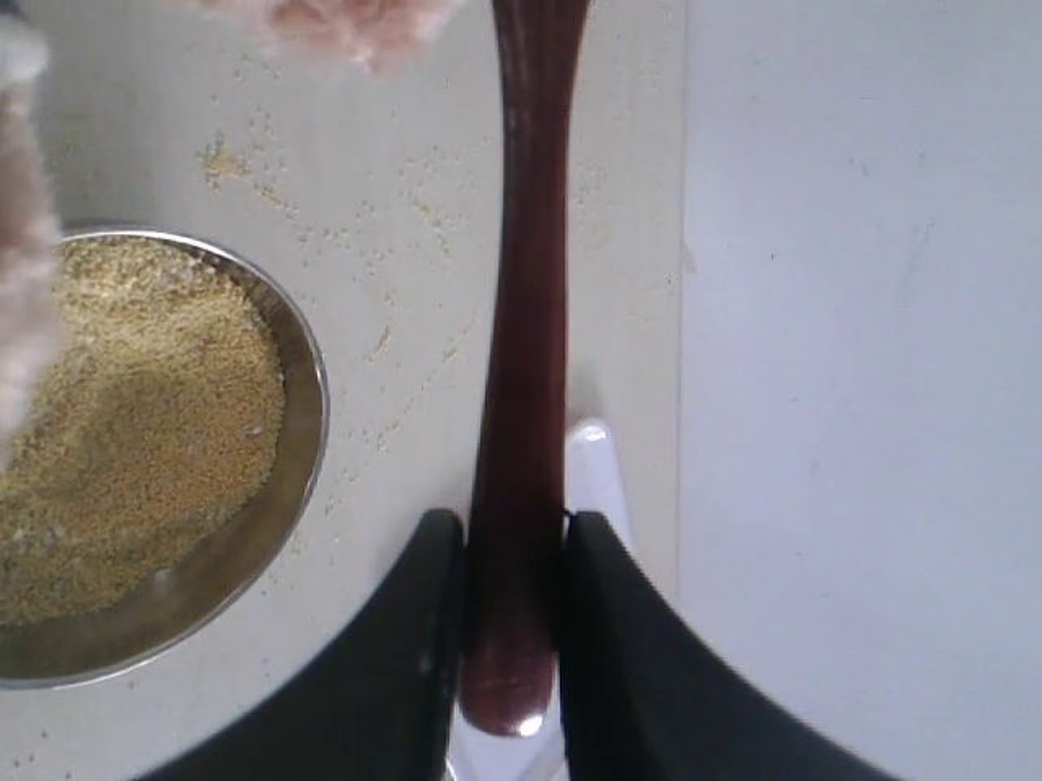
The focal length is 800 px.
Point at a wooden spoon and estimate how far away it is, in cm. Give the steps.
Position in the image: (518, 480)
Opposite edges: (489, 365), (565, 368)
Apparent size = sqrt((565 - 489)^2 + (368 - 365)^2) = 76 px
Physical size: about 1.1 cm
Distance = focal length * physical size / apparent size = 800 * 1.1 / 76 = 11.6 cm
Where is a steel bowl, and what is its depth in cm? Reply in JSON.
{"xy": [77, 650], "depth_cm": 24.7}
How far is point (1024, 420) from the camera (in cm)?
44.5
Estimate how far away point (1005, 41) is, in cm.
38.7
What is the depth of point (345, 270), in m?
0.354
